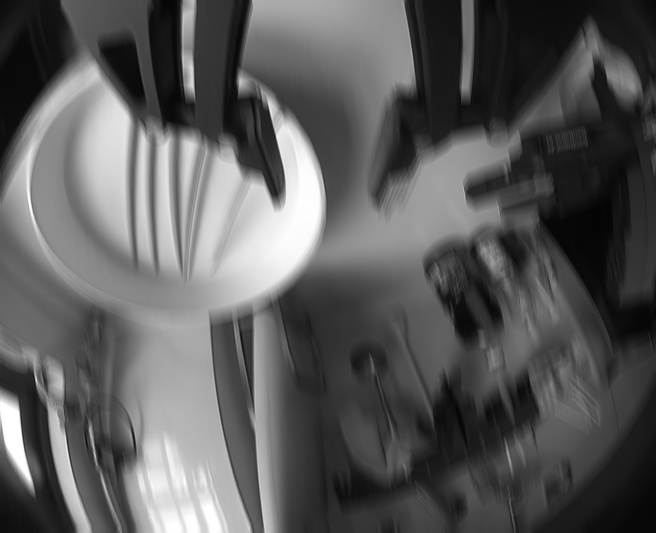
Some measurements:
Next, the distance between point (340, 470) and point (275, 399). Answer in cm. Straight-line distance, point (340, 470) to point (275, 399): 25.1 cm.
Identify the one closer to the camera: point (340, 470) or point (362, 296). In the depth comparison of point (340, 470) and point (362, 296), the closer one is point (340, 470).
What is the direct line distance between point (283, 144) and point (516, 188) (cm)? The Euclidean distance from point (283, 144) to point (516, 188) measures 18.9 cm.
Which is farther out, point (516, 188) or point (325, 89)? Between point (325, 89) and point (516, 188), the one that lies farther from the camera is point (325, 89).
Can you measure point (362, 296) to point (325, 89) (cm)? Measured in 3D, the distance from point (362, 296) to point (325, 89) is 42.5 cm.
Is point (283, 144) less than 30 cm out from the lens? yes
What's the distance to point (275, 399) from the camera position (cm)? Relative to the camera, point (275, 399) sits at a depth of 26.5 cm.
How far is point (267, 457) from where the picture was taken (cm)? Point (267, 457) sits 20.6 cm from the camera.
